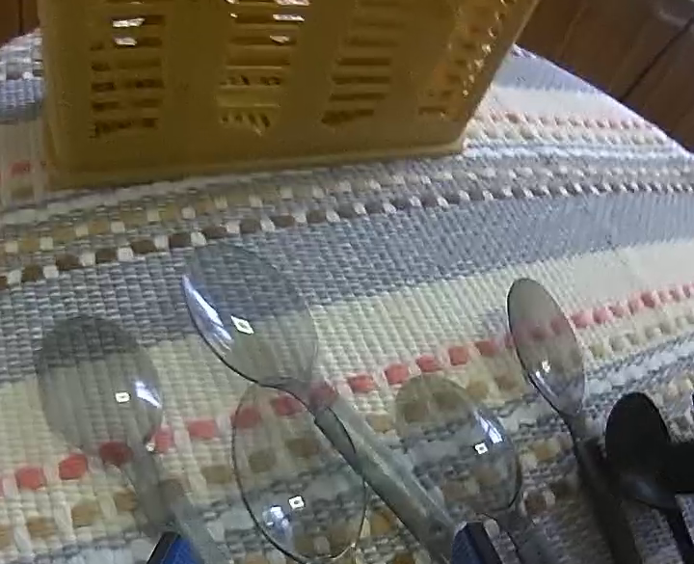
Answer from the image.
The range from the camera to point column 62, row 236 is 0.188 metres.
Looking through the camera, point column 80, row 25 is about 0.157 metres away.
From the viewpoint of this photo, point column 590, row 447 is 0.185 metres away.
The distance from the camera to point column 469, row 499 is 0.168 metres.
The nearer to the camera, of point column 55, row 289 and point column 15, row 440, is point column 15, row 440.
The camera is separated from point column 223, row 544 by 0.141 metres.
